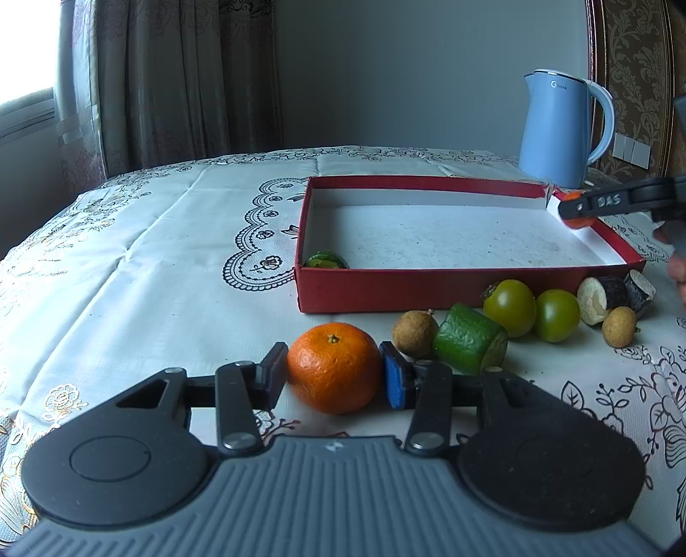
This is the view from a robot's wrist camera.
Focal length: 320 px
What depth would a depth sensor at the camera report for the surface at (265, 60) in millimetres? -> about 1100 mm
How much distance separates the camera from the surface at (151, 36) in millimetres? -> about 561 mm
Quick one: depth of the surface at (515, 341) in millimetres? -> about 175 mm
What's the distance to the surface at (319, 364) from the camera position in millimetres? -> about 128 mm
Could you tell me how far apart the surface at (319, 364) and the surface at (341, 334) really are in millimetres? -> about 17 mm
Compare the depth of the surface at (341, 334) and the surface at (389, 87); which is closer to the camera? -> the surface at (341, 334)
